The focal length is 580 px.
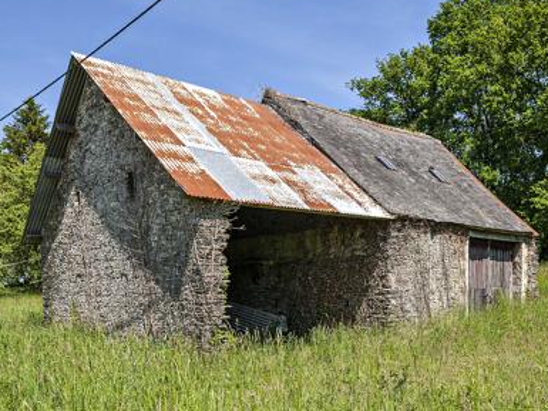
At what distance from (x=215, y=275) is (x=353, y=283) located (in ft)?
14.0

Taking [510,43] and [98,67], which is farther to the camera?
[510,43]

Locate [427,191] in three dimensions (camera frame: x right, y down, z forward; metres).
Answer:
(4.02, -0.37, 14.95)

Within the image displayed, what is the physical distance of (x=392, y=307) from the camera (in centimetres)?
1198

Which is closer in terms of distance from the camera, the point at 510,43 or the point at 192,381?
the point at 192,381

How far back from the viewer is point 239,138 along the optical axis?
12.5 m

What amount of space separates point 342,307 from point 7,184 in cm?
2607

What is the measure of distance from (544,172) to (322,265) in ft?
64.9

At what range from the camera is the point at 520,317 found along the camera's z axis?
1189cm

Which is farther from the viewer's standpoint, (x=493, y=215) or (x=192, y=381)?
(x=493, y=215)

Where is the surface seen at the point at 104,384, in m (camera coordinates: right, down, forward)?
(-1.66, 1.76, 5.77)

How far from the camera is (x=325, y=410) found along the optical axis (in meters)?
4.58

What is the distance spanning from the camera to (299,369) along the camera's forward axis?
6794mm

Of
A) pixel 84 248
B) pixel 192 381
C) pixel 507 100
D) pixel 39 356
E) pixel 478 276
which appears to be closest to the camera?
pixel 192 381

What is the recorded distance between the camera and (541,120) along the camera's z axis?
26776mm

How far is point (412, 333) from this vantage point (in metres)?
10.6

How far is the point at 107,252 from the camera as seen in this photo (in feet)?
38.4

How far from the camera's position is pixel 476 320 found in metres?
12.0

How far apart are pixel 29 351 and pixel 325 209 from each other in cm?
538

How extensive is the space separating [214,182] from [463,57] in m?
23.6

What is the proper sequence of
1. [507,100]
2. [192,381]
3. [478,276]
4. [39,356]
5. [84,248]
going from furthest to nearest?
[507,100], [478,276], [84,248], [39,356], [192,381]

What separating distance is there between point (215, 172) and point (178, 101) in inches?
137

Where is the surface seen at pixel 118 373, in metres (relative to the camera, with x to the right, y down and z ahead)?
(-1.63, 1.77, 6.20)
